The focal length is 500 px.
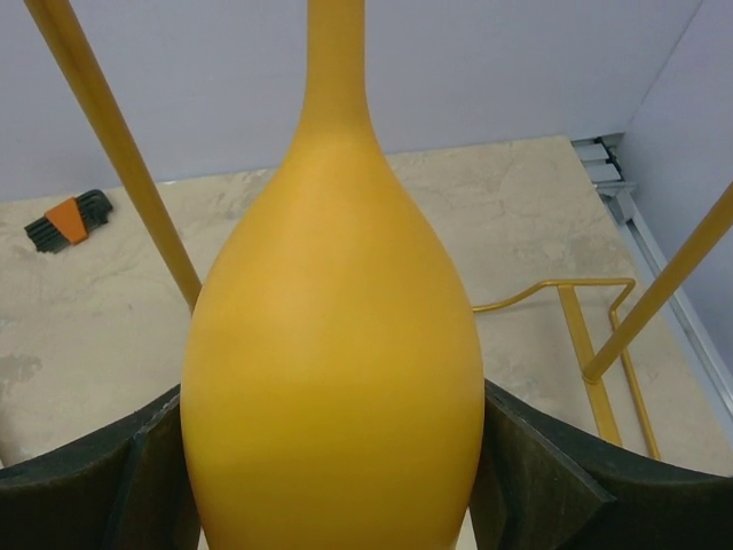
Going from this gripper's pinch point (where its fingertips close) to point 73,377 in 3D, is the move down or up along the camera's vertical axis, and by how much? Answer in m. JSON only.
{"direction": "down", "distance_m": 0.052}

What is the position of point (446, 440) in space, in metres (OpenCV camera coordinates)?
(0.015, 0.031, 0.094)

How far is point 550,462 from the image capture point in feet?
0.266

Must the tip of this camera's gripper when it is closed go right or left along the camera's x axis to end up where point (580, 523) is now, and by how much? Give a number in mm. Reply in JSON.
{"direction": "right", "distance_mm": 39}

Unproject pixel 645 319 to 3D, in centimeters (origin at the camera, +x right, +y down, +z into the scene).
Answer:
(15.0, 2.4, 27.3)

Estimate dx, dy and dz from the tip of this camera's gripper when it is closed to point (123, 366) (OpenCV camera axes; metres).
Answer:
(-0.183, 0.043, 0.233)

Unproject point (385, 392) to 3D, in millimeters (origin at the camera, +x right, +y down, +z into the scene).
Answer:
(3, 20, 86)

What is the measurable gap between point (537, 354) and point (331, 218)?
13.32 inches

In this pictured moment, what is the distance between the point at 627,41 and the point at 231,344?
483mm

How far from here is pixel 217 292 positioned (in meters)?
0.094

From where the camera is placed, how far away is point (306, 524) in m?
0.089

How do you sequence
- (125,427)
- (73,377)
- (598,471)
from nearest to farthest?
(598,471) < (125,427) < (73,377)

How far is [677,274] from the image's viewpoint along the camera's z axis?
0.242 meters

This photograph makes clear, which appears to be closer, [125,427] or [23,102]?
[125,427]

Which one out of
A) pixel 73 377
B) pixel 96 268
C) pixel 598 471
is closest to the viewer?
pixel 598 471

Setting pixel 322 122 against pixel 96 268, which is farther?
pixel 96 268

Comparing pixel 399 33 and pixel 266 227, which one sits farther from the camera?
pixel 399 33

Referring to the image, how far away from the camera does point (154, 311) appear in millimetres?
407

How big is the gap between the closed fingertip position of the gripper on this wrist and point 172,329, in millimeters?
292

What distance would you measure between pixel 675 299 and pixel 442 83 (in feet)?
0.909

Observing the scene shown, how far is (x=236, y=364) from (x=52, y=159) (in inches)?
18.32

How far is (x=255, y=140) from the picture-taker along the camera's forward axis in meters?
0.465

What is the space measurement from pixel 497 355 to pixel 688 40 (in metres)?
0.319

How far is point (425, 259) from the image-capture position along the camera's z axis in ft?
0.316

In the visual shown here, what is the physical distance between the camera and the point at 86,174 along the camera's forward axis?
1.525 feet

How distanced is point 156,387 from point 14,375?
4.63 inches

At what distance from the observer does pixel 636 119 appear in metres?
0.514
